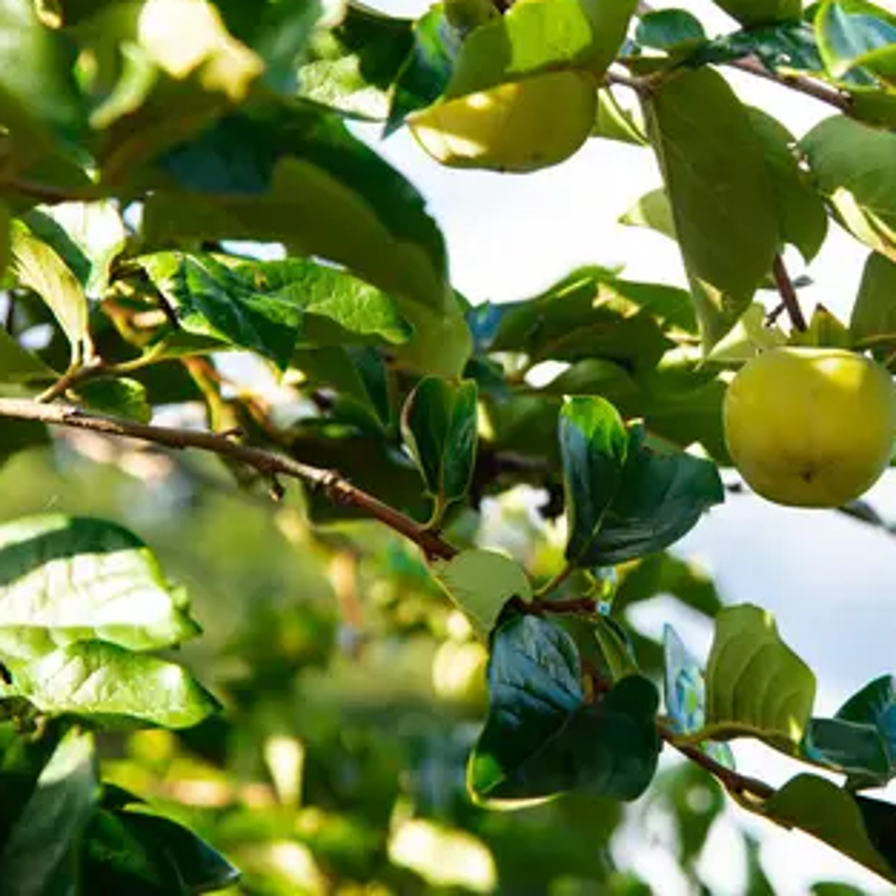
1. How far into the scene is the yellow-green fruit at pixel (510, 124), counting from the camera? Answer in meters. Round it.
1.02 meters or so.
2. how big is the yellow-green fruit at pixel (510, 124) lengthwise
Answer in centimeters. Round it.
It's about 6 centimeters long.
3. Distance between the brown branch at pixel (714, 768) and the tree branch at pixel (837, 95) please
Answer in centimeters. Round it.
Best guess: 25 centimeters.
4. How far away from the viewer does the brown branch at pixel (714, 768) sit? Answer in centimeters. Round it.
The depth is 111 centimeters.
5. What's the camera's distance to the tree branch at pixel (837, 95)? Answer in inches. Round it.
The camera is 42 inches from the tree branch at pixel (837, 95).
